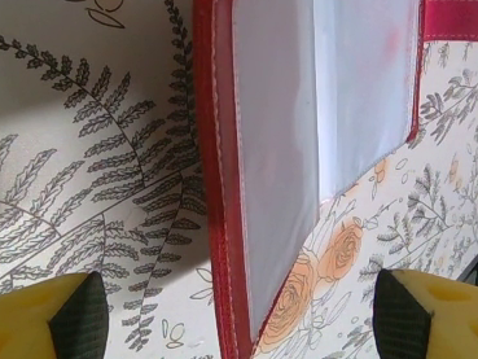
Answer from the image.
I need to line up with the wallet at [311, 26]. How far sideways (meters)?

right 0.022 m

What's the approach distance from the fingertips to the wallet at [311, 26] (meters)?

0.079 m

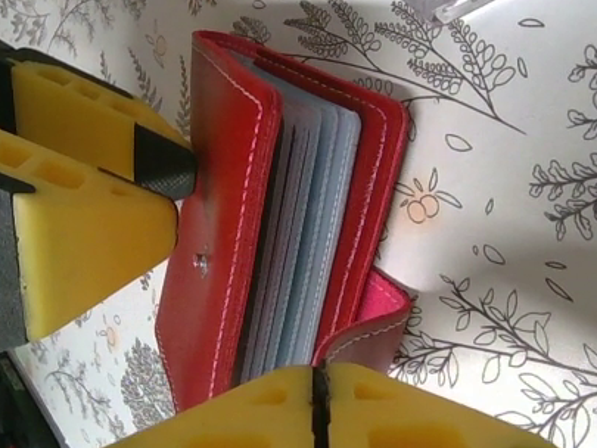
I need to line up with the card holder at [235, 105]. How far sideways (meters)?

left 0.018 m

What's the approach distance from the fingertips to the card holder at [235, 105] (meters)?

0.052 m

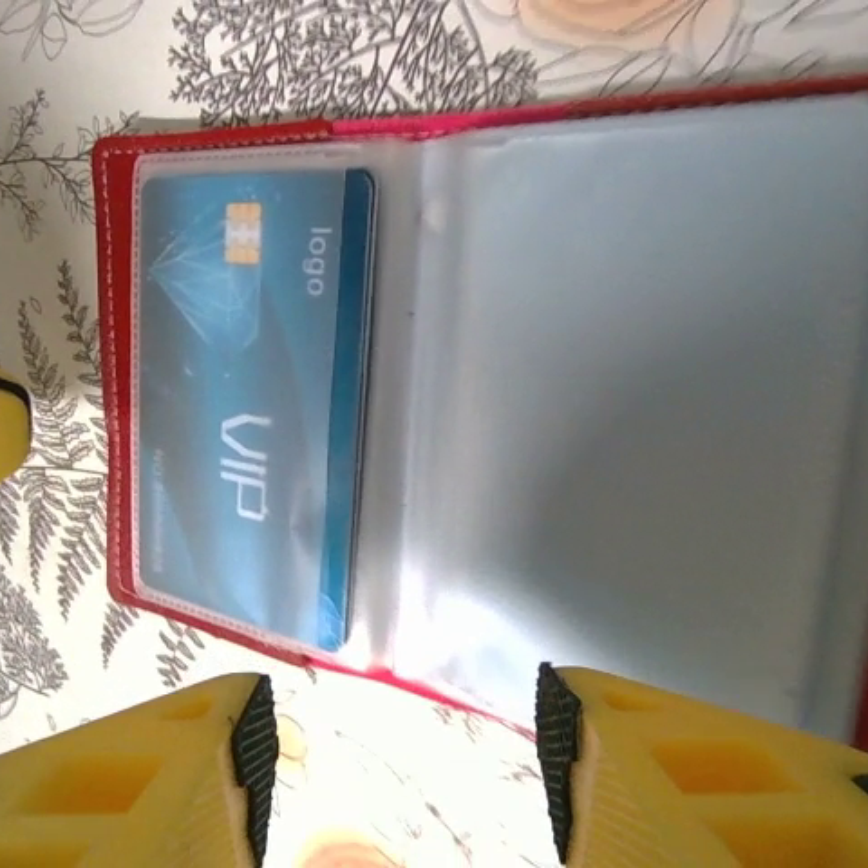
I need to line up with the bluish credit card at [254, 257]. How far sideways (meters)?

left 0.027 m

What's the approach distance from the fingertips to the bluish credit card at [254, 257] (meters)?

0.062 m

